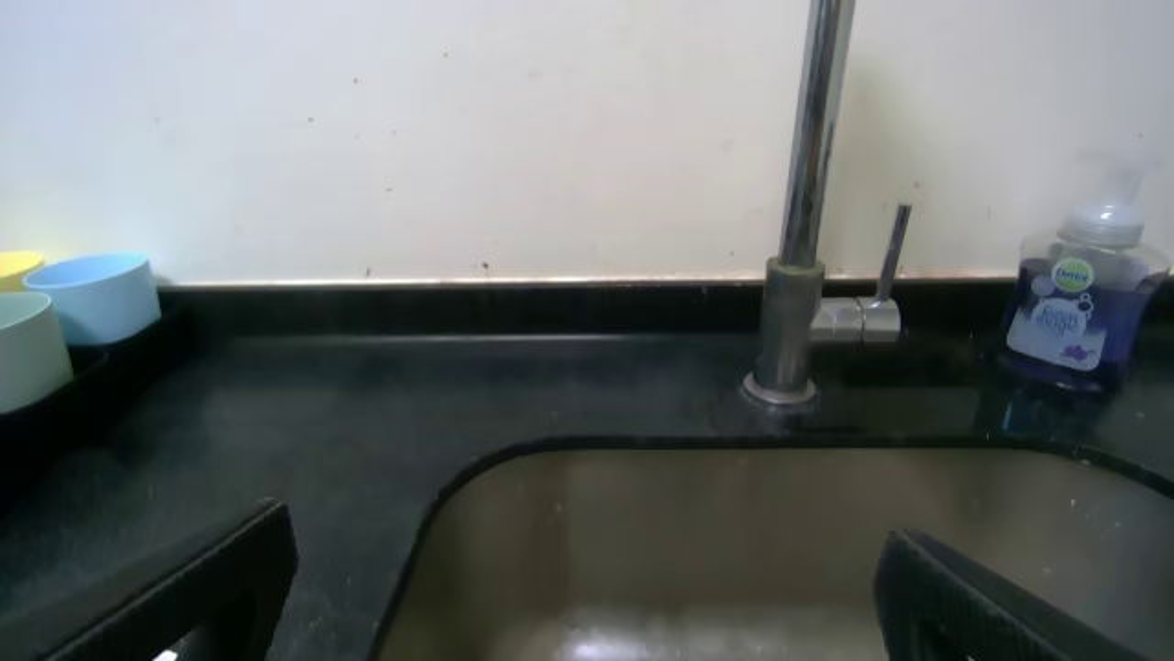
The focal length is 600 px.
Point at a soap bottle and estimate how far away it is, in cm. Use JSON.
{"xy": [1090, 272], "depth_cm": 43.8}
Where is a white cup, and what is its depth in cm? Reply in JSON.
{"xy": [33, 357], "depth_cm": 38.3}
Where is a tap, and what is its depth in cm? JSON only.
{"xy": [804, 318], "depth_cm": 41.4}
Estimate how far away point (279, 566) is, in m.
0.093
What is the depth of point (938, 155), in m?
0.498
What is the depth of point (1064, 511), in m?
0.380
